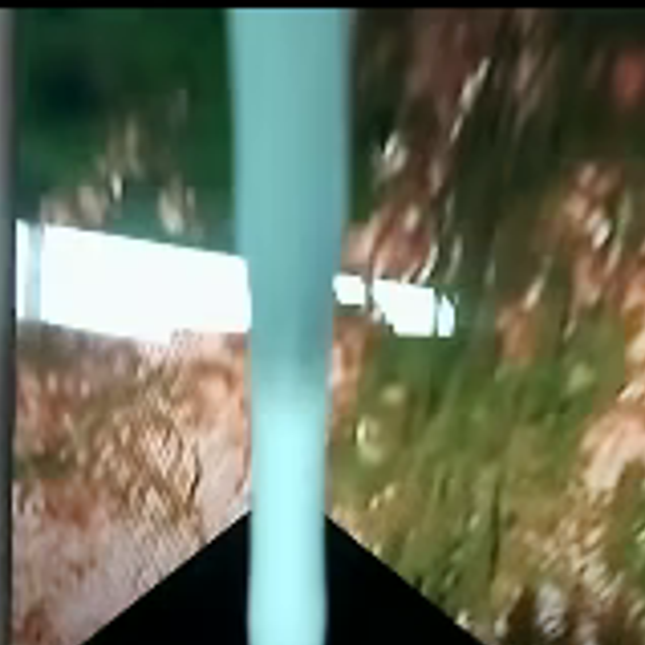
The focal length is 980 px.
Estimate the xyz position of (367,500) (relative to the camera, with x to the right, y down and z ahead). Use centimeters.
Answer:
(1.1, 4.3, 23.4)

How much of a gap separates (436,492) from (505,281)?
0.173ft

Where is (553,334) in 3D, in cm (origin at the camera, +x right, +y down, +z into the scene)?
(5.3, 0.3, 22.7)

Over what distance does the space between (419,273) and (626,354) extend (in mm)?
51

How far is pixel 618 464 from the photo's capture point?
23.3 centimetres

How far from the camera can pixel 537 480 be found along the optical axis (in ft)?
0.77

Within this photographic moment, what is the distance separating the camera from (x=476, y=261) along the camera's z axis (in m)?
0.23

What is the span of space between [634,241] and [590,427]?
0.04 meters

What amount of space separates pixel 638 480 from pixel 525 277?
0.06 m

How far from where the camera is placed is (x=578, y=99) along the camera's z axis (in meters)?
0.22

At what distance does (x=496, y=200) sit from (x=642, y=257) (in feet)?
0.12

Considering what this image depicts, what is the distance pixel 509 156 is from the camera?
221mm

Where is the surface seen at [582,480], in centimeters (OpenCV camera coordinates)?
(6.1, 3.8, 23.3)

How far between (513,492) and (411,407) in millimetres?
32

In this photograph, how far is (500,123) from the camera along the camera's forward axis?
22.0 centimetres

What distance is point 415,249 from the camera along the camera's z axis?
0.23 m

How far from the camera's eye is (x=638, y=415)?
23.0 centimetres

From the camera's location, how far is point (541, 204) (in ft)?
0.73
